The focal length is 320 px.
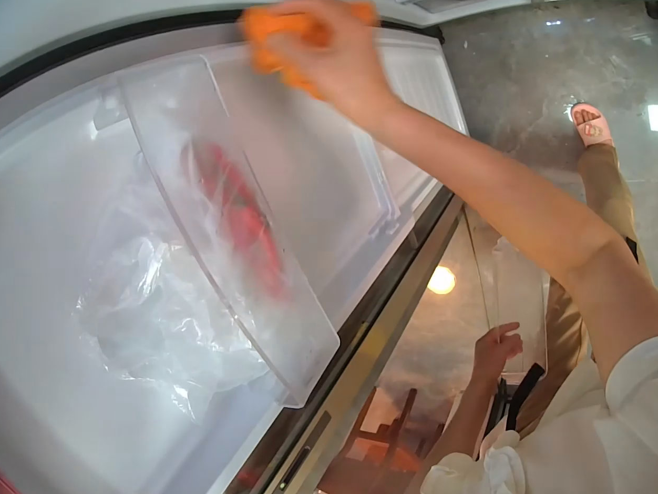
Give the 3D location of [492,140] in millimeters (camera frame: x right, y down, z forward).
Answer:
(516, -363, 916)

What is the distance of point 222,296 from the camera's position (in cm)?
18.8

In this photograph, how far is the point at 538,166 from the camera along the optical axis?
882mm

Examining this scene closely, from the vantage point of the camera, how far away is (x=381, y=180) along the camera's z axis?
47.4 cm

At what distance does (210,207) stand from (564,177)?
1113mm

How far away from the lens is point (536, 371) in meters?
0.388

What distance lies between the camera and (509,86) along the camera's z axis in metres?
0.804

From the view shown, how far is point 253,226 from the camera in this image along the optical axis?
215 mm

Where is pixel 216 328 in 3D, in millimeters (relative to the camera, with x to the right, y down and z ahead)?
(-73, 50, 192)

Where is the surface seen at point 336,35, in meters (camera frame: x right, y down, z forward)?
(-0.002, -0.175, 0.225)

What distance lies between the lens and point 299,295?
0.243m

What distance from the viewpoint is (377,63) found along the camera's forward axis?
0.235 m

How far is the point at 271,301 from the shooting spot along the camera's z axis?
224mm
